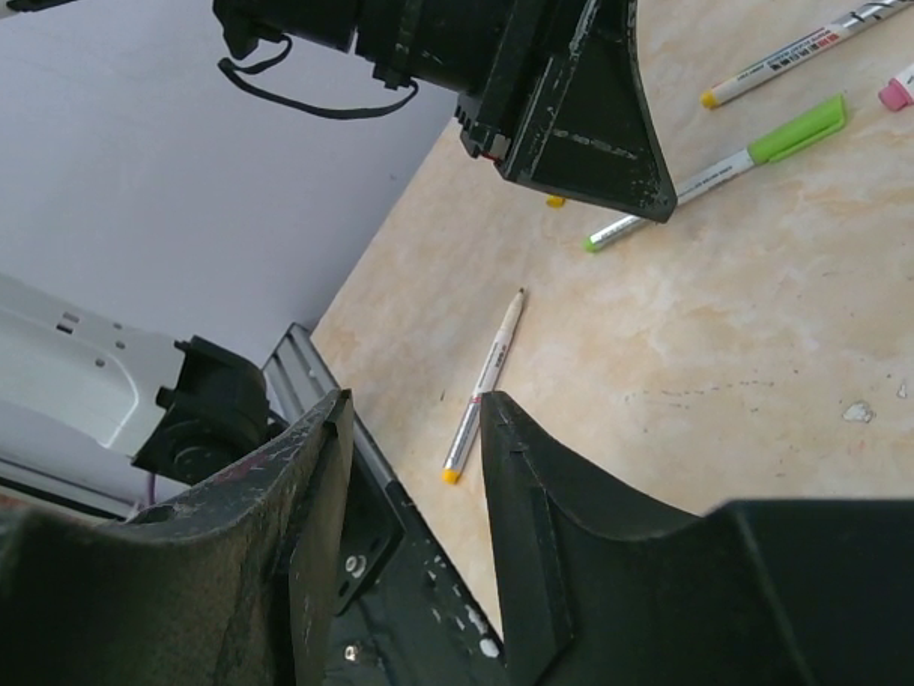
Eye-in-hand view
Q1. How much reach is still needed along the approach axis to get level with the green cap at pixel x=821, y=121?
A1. That'd be 16.2 centimeters.

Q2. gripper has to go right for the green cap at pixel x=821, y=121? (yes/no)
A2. Yes.

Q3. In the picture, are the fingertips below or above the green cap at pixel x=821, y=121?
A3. The fingertips appear below the green cap at pixel x=821, y=121 in the picture.

